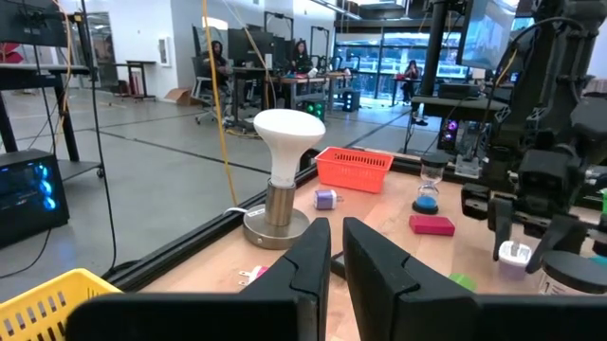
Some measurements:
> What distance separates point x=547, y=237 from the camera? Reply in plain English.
The distance between the lens and point x=547, y=237 is 34.9 cm.
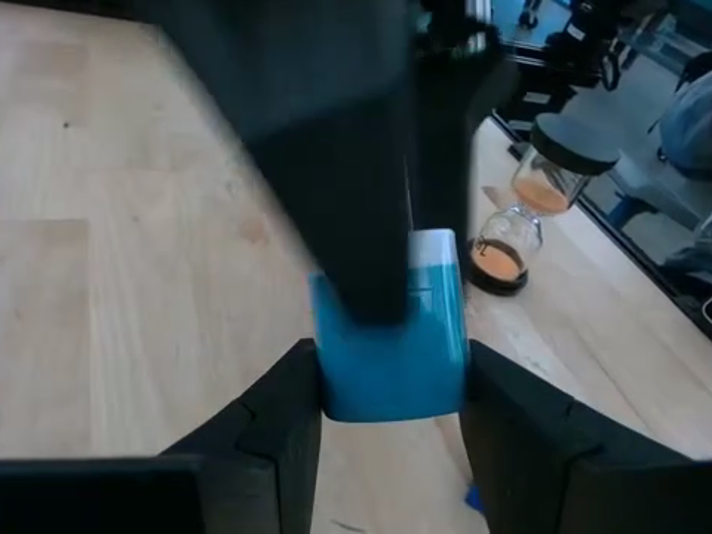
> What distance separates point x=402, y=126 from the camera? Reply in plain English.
The distance between the lens and point x=402, y=126 is 7.4 cm.
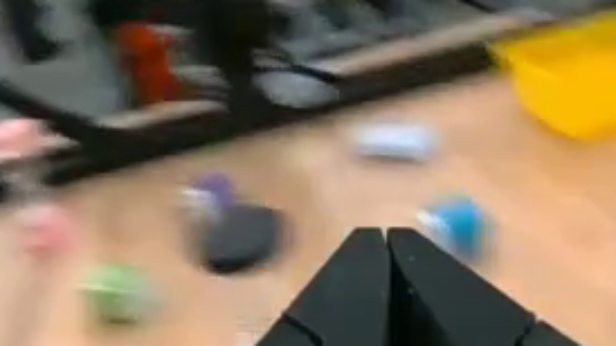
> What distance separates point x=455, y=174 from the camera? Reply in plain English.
The distance between the lens and point x=455, y=174 is 56.1 cm.
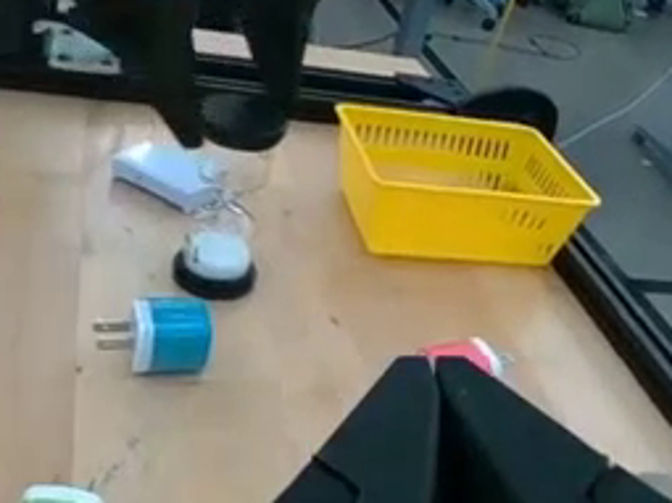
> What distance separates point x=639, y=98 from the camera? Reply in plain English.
The distance between the lens and point x=639, y=98 is 357.6 cm.
